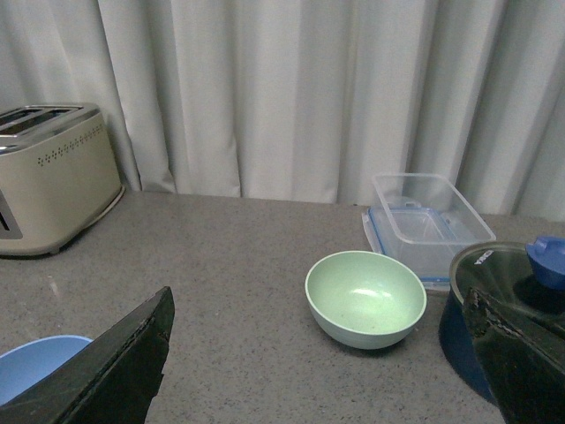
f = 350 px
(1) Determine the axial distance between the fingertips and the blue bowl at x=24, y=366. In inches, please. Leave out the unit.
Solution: 5
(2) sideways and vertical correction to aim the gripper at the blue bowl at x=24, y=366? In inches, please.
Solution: left: 10; down: 8
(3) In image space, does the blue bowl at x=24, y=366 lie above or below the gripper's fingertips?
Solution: below
